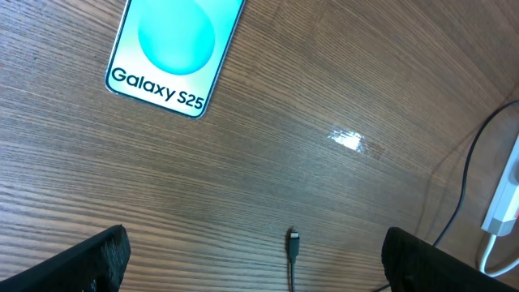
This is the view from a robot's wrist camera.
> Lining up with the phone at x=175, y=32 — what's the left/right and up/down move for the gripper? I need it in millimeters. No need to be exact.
left: 58 mm, up: 63 mm
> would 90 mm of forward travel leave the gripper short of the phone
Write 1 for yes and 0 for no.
1
